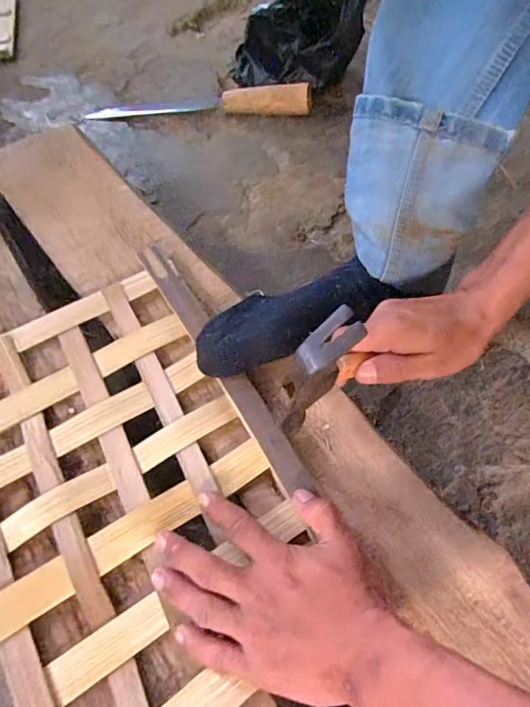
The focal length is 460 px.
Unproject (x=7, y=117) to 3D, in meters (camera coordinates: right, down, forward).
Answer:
(-0.365, -0.351, 0.727)

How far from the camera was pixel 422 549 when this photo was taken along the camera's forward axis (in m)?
0.336

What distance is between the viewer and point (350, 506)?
36.1 cm

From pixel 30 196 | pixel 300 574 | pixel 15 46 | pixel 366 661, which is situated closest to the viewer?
pixel 366 661

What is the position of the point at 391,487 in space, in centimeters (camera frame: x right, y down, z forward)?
(10.7, 10.7, 36.2)

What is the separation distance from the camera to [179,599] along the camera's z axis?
32.8cm

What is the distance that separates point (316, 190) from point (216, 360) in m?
0.328

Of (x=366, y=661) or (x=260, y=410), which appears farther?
(x=260, y=410)

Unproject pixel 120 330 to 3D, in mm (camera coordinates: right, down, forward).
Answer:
(-127, -24, 454)

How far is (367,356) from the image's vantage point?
320 mm

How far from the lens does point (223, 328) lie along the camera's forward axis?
0.401m

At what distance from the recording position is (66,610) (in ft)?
1.150

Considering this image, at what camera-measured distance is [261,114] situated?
2.170ft

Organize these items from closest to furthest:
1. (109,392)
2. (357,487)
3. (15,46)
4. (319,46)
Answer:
1. (357,487)
2. (109,392)
3. (319,46)
4. (15,46)

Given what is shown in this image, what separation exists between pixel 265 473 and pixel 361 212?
223mm

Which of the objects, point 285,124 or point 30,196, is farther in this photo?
point 285,124

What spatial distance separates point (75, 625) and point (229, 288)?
29.1 centimetres

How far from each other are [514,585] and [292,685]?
0.167 meters

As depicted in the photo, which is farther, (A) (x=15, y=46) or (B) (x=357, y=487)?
(A) (x=15, y=46)

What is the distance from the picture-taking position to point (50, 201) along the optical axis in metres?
0.531

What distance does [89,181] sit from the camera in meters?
0.540

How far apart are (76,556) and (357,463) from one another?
0.708 ft

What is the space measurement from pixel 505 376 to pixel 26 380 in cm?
45.3
